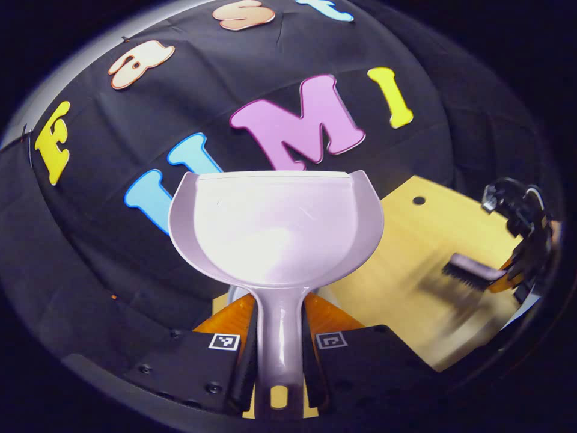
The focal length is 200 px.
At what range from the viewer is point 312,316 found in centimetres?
9.5

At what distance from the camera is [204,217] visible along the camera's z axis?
15.2 cm

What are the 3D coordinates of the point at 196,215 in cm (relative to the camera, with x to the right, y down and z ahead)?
(-7.8, -0.1, 15.2)

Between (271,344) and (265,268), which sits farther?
(265,268)

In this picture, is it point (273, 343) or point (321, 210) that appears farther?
point (321, 210)

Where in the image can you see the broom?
(473, 273)

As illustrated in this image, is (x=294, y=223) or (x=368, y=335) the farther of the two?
(x=294, y=223)

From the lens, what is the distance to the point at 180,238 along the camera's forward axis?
0.125 m

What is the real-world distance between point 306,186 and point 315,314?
0.383ft

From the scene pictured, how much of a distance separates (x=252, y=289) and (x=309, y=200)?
0.094 meters

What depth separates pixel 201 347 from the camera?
57 millimetres

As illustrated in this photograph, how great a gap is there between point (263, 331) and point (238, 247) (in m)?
0.076

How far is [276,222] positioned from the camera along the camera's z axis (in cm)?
15.5

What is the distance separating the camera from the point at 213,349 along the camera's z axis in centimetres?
5.8

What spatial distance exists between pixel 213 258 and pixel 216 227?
29mm

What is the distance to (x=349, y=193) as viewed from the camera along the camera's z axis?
0.168 m

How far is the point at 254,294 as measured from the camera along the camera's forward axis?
0.107 meters

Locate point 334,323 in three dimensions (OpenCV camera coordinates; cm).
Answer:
(2.6, 6.6, 8.8)
